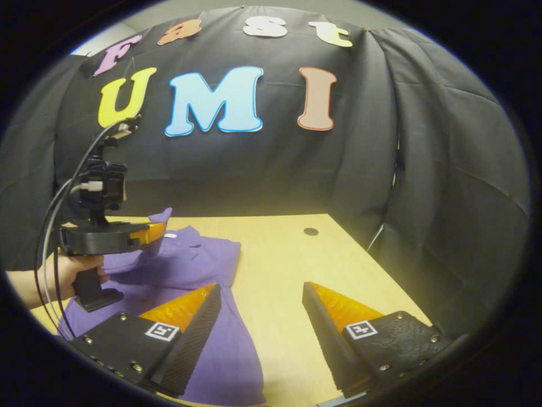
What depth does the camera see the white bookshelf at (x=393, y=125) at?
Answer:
White bookshelf not found
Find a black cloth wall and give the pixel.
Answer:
(x=249, y=169)
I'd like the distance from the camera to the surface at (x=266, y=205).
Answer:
Approximately 0.695m
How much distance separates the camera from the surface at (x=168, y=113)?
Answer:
Approximately 0.496m
